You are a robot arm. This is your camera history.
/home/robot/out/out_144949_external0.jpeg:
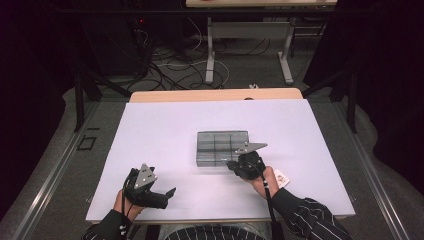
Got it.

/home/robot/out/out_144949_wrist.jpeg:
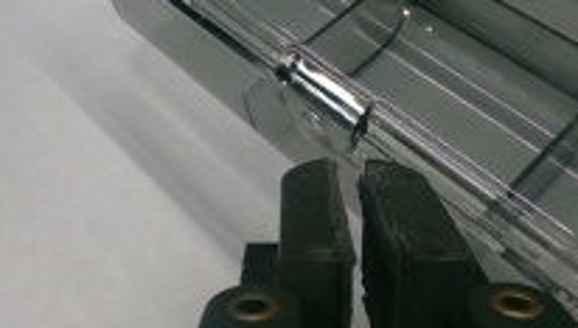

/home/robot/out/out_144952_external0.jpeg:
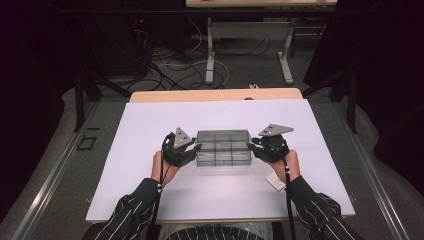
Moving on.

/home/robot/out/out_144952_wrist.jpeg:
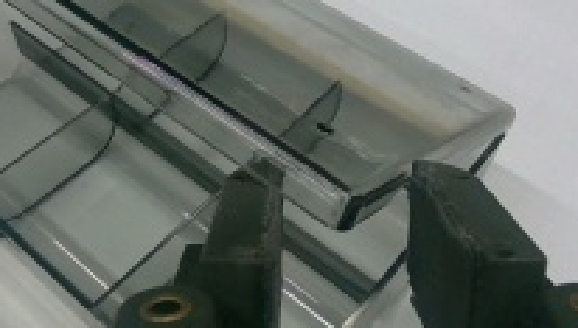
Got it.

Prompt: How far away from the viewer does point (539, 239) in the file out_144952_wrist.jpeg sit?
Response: 8.6 inches

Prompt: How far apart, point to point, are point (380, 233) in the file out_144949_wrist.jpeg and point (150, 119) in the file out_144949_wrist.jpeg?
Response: 4.2 inches

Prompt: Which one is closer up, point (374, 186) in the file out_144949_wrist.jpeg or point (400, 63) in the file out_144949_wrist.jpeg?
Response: point (374, 186) in the file out_144949_wrist.jpeg

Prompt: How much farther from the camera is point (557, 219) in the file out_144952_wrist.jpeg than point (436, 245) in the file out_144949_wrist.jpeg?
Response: 5.7 inches

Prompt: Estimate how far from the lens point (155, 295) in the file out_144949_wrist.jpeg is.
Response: 5.8 inches

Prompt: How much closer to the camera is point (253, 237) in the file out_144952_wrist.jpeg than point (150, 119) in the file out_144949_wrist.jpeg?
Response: 3.8 inches

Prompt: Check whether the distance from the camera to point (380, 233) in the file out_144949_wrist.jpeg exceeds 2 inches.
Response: yes

